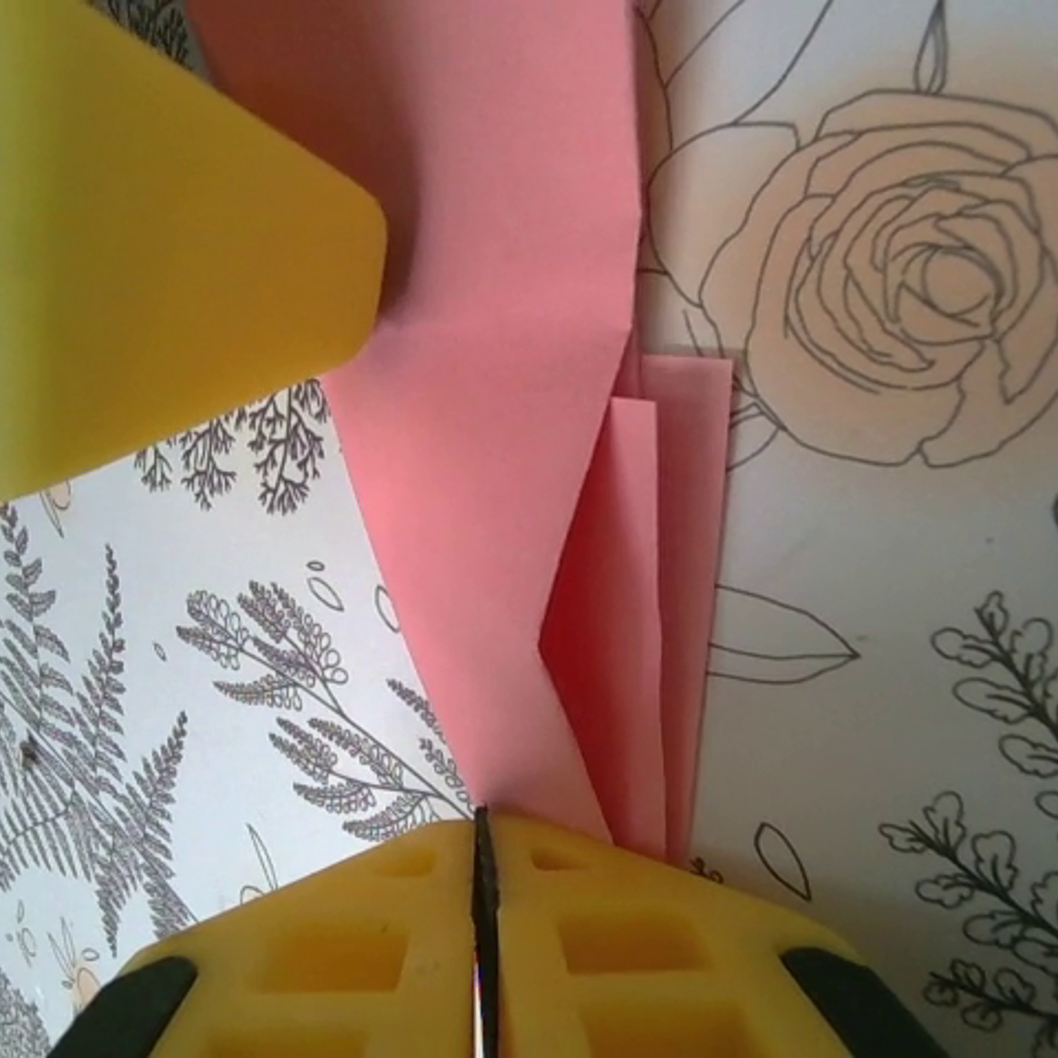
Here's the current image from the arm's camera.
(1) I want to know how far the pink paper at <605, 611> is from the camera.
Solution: 7.8cm
